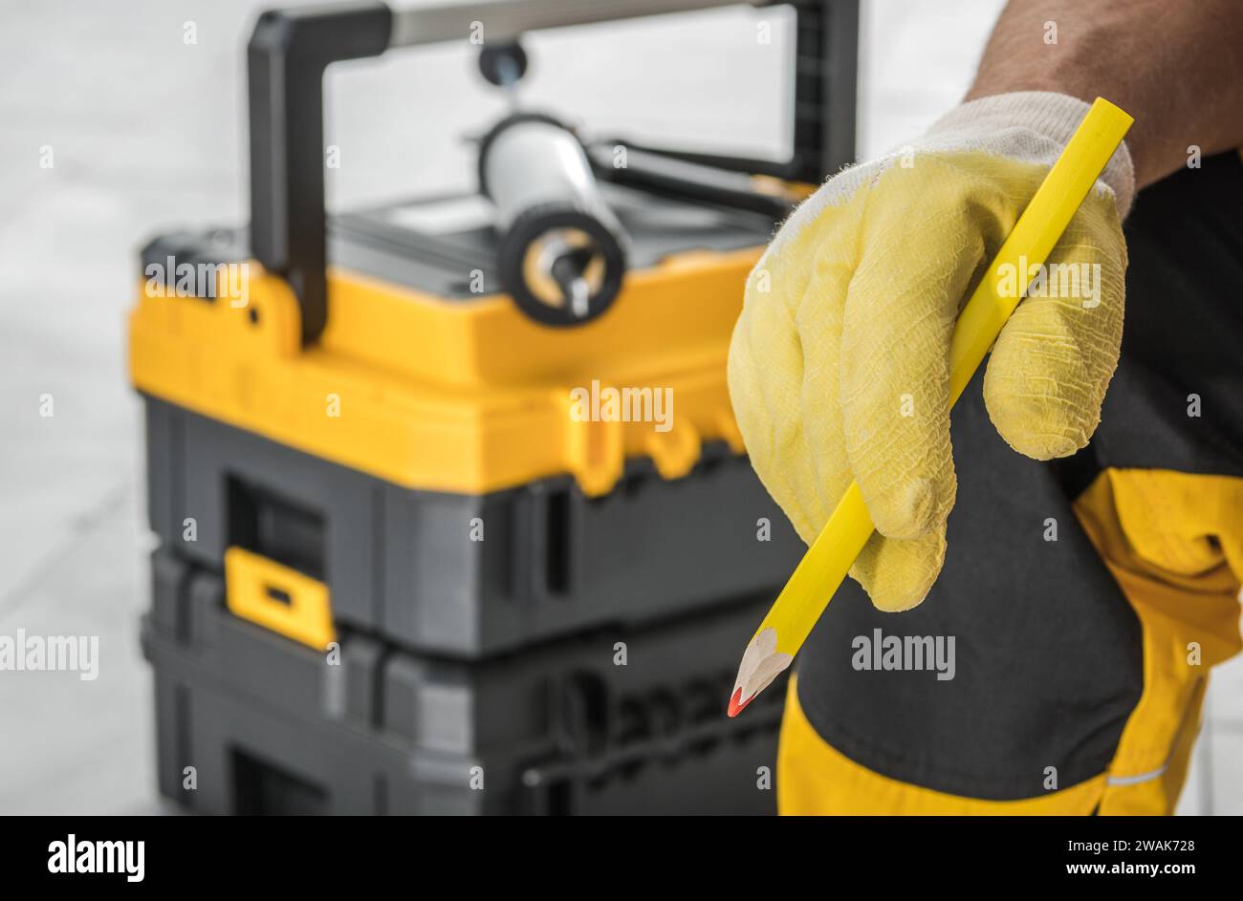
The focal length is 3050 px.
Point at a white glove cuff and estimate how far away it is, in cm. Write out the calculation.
Location: (1028, 133)
Edges: (944, 116), (1130, 160)
Apparent span = √((1130 − 944)² + (160 − 116)²) = 191 px
Real span ≈ 7.0 cm
Depth = focal length × real span ÷ apparent span = 3050 × 7.0 ÷ 191 = 111.8 cm
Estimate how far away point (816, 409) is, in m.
1.061
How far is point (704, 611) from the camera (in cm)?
173.4
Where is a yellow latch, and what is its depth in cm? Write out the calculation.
Location: (278, 598)
Edges: (225, 565), (336, 635)
Apparent span = √((336 − 225)² + (635 − 565)²) = 131 px
Real span ≈ 7.4 cm
Depth = focal length × real span ÷ apparent span = 3050 × 7.4 ÷ 131 = 172.3 cm
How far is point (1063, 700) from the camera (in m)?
1.243
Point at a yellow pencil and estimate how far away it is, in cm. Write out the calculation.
Location: (962, 371)
Edges: (733, 714), (1117, 107)
Apparent span = √((1117 − 733)² + (714 − 107)²) = 718 px
Real span ≈ 24.4 cm
Depth = focal length × real span ÷ apparent span = 3050 × 24.4 ÷ 718 = 103.6 cm
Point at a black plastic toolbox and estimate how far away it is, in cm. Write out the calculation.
Location: (439, 557)
Edges: (150, 507), (792, 567)
Apparent span = √((792 − 150)² + (567 − 507)²) = 645 px
Real span ≈ 35.2 cm
Depth = focal length × real span ÷ apparent span = 3050 × 35.2 ÷ 645 = 166.4 cm
